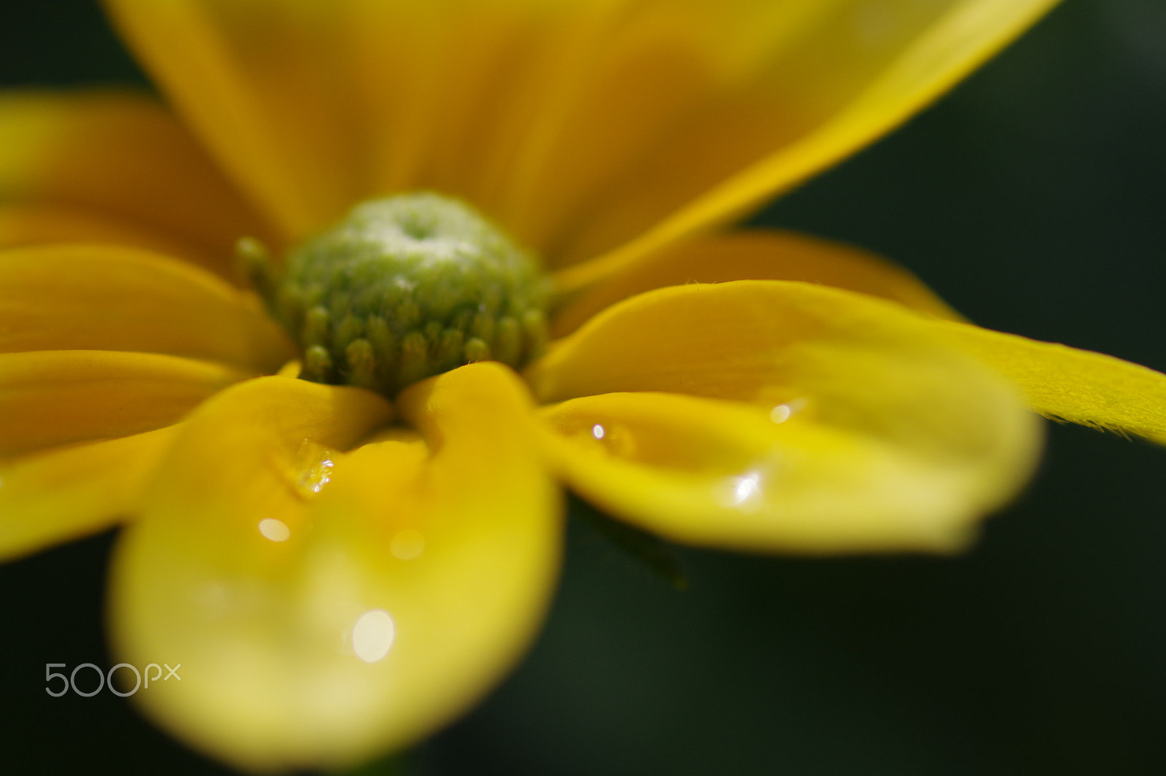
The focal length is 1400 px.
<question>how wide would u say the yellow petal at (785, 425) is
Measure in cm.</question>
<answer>1.2</answer>
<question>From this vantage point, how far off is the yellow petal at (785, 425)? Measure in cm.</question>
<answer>6.5</answer>
